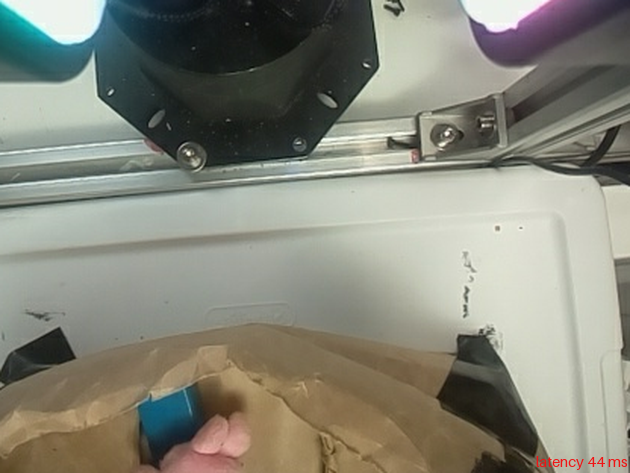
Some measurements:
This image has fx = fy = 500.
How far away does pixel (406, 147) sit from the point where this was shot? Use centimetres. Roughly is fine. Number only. 25
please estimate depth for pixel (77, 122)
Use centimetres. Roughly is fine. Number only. 24
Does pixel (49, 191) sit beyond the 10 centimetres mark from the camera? Yes
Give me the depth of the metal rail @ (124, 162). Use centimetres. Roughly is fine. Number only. 24
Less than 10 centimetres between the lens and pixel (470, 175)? No
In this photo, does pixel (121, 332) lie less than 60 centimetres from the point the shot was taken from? Yes
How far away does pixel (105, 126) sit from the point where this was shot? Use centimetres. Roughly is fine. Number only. 24
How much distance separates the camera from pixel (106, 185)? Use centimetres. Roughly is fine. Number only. 24
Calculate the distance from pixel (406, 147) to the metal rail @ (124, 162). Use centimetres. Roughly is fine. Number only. 14
